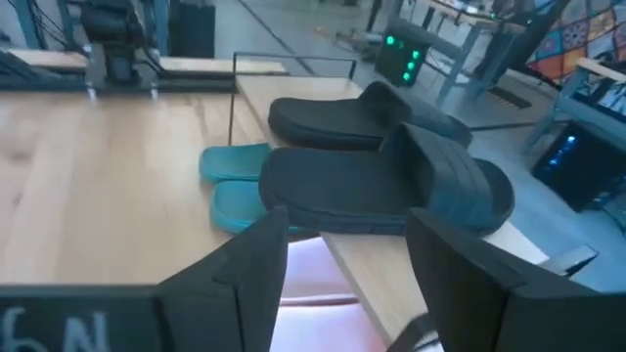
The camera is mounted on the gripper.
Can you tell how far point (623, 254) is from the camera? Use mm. It's roughly 2155 mm from the lens.
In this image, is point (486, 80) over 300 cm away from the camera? Yes.
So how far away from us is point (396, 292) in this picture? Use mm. The camera is 232 mm from point (396, 292).
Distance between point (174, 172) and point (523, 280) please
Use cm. I'd say 51 cm.
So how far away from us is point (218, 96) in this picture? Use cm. 72 cm.
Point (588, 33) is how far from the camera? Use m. I'd estimate 4.62 m.
